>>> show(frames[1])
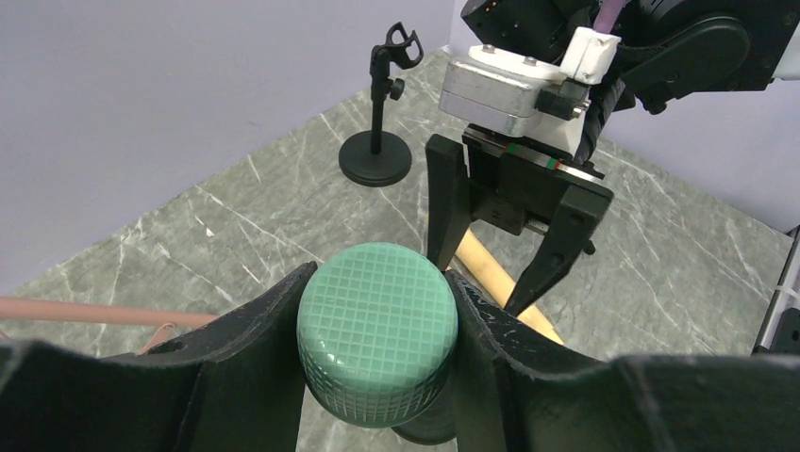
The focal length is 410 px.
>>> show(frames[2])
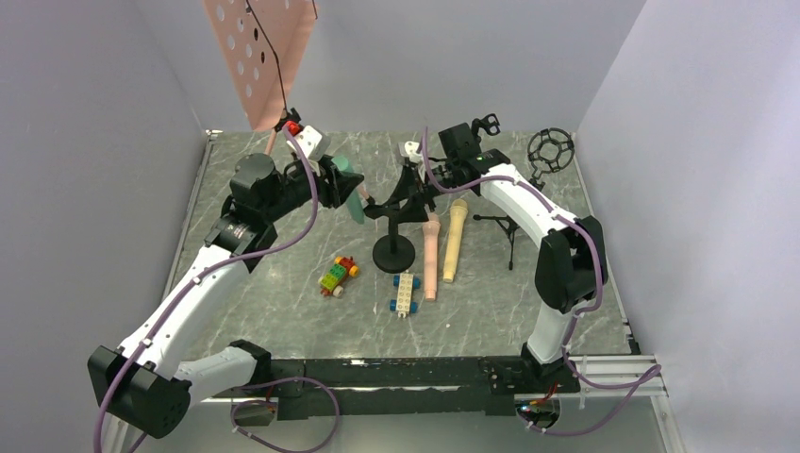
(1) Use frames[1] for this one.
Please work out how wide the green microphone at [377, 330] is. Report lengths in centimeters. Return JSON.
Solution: {"value_cm": 3.6}
